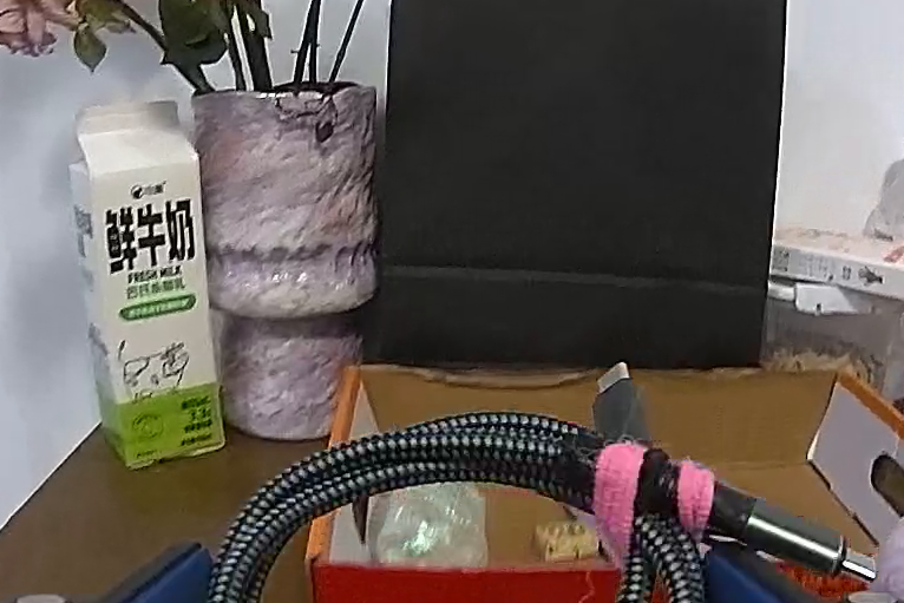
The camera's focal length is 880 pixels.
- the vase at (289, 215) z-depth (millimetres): 549
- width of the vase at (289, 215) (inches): 4.4
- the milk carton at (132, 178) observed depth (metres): 0.512
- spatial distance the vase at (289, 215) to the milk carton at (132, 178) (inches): 4.1
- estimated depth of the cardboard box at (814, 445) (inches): 22.6
